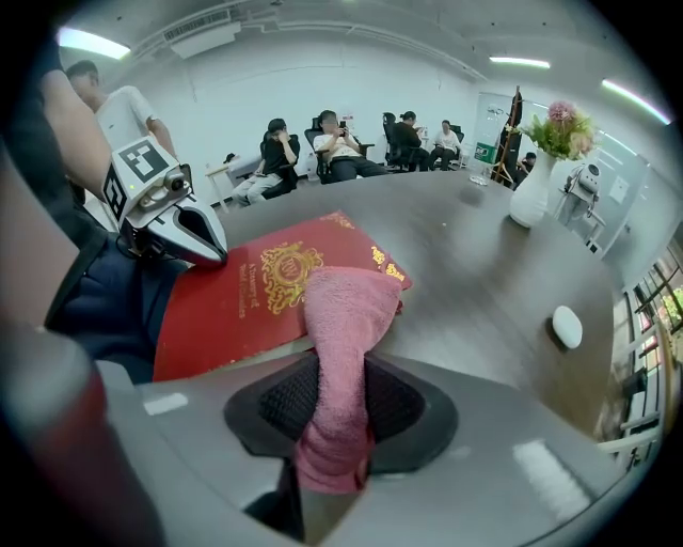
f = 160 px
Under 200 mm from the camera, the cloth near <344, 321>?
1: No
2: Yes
2
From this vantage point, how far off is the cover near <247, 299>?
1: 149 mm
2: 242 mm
1
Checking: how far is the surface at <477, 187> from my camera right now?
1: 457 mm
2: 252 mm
1
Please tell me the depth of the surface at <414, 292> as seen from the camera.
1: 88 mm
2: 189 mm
2
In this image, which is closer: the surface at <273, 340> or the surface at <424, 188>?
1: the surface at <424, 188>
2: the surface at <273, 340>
2
